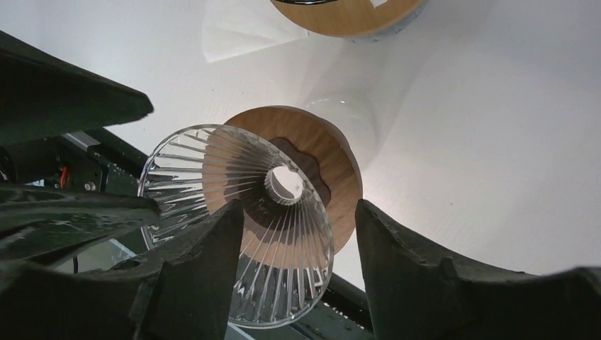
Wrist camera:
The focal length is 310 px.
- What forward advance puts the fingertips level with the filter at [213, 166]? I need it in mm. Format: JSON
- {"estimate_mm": 31}
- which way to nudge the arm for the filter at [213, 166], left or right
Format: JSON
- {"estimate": "left"}
